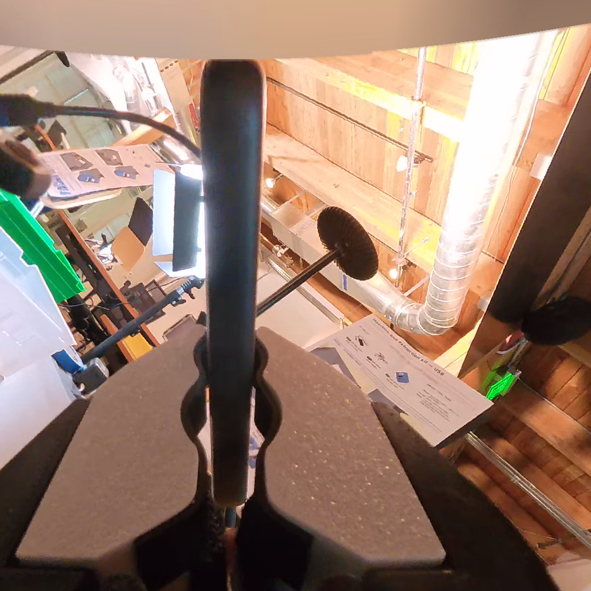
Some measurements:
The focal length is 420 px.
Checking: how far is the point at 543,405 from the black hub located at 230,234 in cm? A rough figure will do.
480
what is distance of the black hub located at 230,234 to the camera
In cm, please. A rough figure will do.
9
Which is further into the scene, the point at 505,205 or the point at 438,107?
point at 505,205
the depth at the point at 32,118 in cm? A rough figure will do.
29
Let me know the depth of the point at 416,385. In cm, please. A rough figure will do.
78
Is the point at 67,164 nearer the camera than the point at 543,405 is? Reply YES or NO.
YES.
